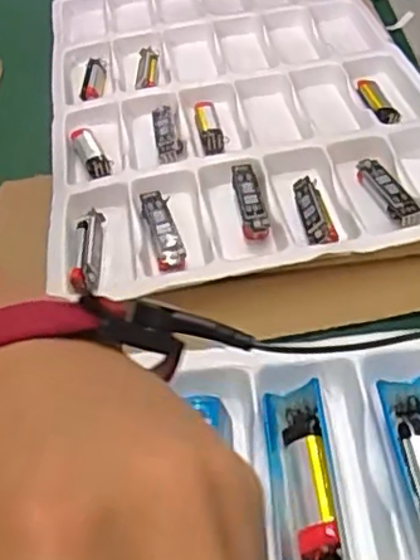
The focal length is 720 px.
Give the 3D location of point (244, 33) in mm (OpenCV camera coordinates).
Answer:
(34, -248, 690)

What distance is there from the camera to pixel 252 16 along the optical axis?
680 mm

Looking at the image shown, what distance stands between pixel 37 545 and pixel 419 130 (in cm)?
47.7

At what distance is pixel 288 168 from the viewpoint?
1.782 ft

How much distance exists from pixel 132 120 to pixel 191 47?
14.1cm

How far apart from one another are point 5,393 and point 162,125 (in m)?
0.41

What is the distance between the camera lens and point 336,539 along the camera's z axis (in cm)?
30.0

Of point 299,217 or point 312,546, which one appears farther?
point 299,217

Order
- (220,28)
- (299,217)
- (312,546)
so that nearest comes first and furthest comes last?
(312,546)
(299,217)
(220,28)

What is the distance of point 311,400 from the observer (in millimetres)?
338

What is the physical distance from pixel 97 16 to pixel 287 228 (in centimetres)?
40.6

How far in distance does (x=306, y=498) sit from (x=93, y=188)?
298 millimetres

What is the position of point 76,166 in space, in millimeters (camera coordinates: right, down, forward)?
(-107, -93, 575)

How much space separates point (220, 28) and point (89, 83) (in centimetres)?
14.6

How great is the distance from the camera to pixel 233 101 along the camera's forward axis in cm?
60.5

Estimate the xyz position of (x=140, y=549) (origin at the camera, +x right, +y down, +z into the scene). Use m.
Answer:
(-0.012, 0.048, 0.145)

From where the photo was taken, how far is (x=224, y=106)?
61.7 centimetres

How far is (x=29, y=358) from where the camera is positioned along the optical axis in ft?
0.66

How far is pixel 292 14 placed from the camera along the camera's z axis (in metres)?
0.69

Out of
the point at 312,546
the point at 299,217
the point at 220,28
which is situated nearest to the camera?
the point at 312,546

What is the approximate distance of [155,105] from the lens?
60.7 centimetres
